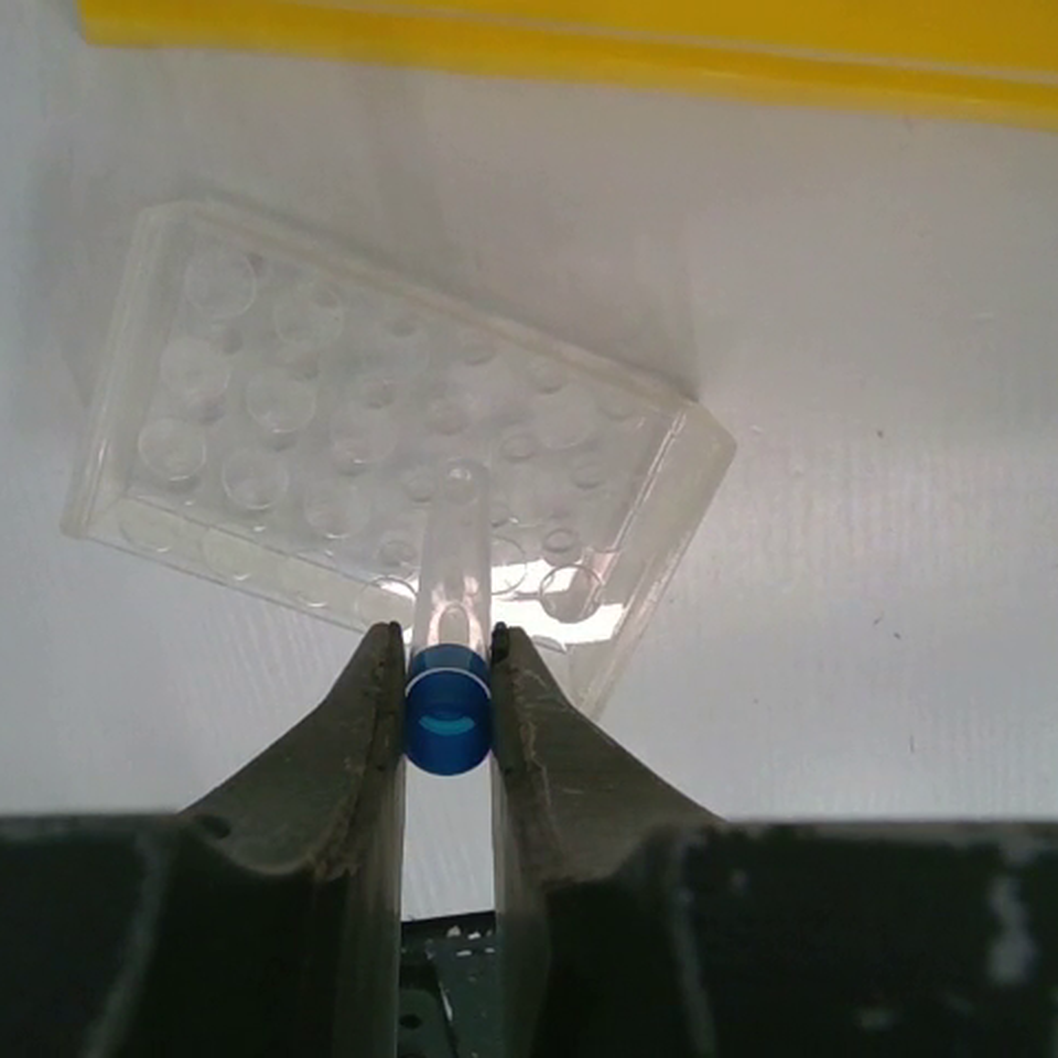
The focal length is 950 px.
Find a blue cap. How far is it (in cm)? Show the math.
Location: (446, 693)
Endpoints: (448, 644), (448, 774)
Size in pixels = 774 − 644 = 130 px
Actual size ≈ 1.9 cm
Depth = focal length × actual size / size in pixels = 950 × 1.9 / 130 = 13.9 cm
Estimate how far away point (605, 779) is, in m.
0.085
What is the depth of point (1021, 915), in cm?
3.1
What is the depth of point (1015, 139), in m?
0.210
